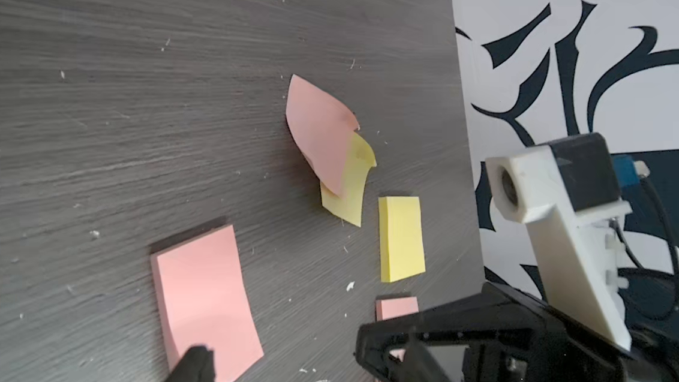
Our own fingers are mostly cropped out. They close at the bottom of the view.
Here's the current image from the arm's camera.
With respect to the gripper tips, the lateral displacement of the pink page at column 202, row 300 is 5 cm left.
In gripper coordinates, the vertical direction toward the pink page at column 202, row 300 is down.
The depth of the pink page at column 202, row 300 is 23 cm.
